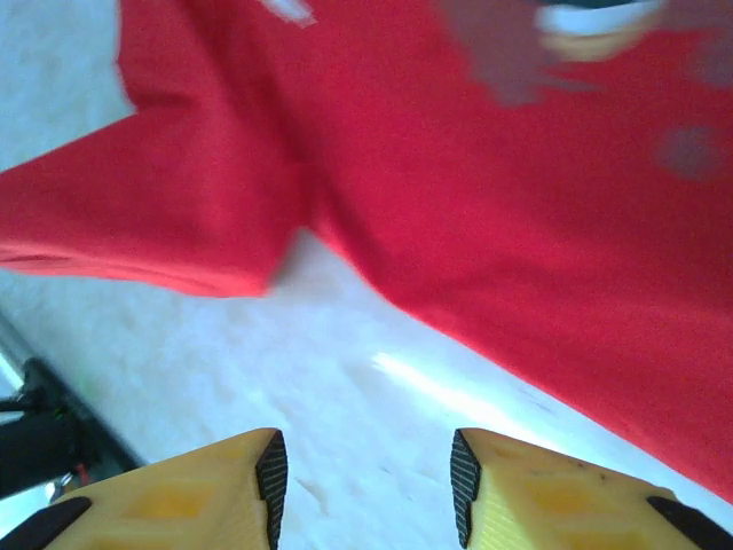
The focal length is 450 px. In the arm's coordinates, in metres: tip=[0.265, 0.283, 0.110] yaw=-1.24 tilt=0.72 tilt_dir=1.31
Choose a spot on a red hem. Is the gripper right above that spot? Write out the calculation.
Red hem: pixel (495, 353)
Where the gripper would land: (516, 357)
Error right in the image ~ -0.008 m
Error up in the image ~ 0.001 m
Image right, in the arm's axes = (cos(yaw), sin(yaw)) = (cos(-1.24), sin(-1.24)) = (0.325, -0.946)
Image up, in the arm's axes = (-sin(yaw), cos(yaw)) = (0.946, 0.325)
Move = error right * image right + error up * image up = -0.008 * (0.325, -0.946) + 0.001 * (0.946, 0.325) = (-0.002, 0.008) m
New position = tip + move = (0.265, 0.283) + (-0.002, 0.008) = (0.263, 0.291) m
Length of the move = sqrt((-0.002)**2 + 0.008**2) = 0.008 m
Lined up (within 0.02 m)? 0.008 < 0.02, so yes
